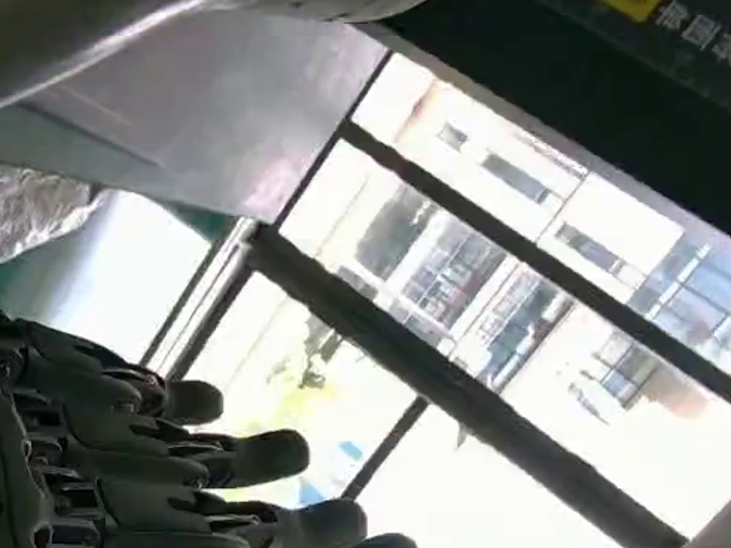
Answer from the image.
Seen from the camera, the spot at pixel (517,228) lies at a depth of 2.81 meters.
The distance between the camera and the spot at pixel (487,188) comes out to 2.83 meters.
Measured from the camera, the farther of the spot at pixel (520,343) and the spot at pixel (224,85) is the spot at pixel (520,343).
The spot at pixel (532,399) appears at a camera distance of 2.78 meters.
The distance between the lens and the spot at pixel (413,271) is 2.87 meters.
The camera is separated from the spot at pixel (478,146) by 2.84 meters.
